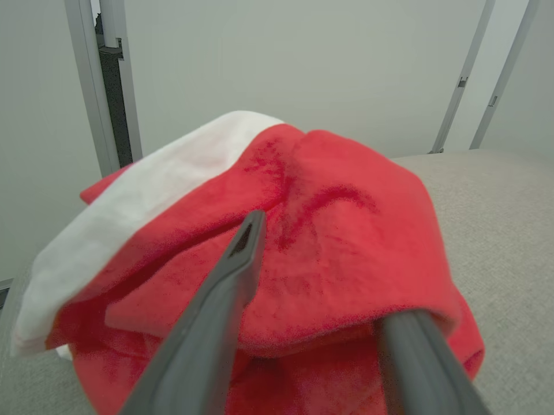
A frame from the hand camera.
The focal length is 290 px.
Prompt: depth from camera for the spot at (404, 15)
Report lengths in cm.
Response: The distance between the camera and the spot at (404, 15) comes out to 71 centimetres.

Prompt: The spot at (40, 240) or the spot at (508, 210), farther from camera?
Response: Checking the spot at (40, 240) against the spot at (508, 210), the farther from the camera turns out to be the spot at (40, 240).

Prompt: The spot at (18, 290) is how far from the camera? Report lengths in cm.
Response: Looking through the camera, the spot at (18, 290) is about 26 centimetres away.

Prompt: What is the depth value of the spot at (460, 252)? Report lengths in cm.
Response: The spot at (460, 252) is at a depth of 26 centimetres.

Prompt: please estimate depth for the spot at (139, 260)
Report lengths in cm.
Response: From the viewpoint of this photo, the spot at (139, 260) is 10 centimetres away.

